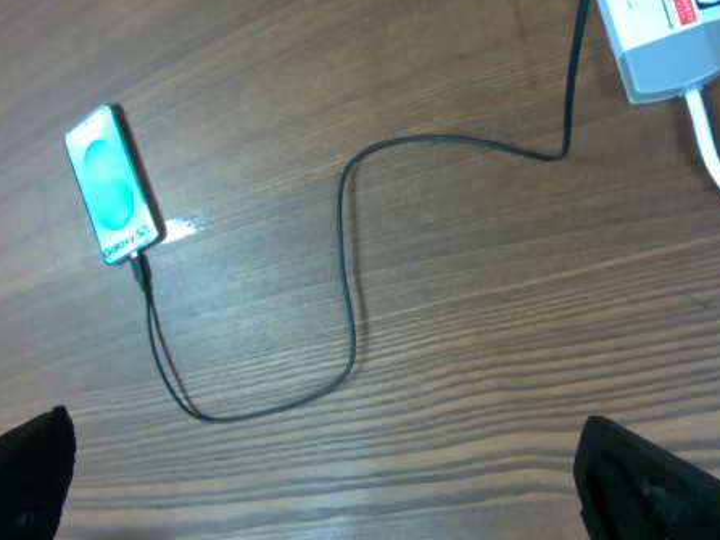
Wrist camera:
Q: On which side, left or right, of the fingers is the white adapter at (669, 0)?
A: right
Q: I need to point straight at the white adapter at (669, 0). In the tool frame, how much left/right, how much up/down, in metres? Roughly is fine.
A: right by 0.21; up by 0.08
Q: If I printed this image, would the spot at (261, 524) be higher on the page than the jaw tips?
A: no
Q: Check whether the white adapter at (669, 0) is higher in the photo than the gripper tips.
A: yes
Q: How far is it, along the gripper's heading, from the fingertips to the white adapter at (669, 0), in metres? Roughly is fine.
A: 0.28
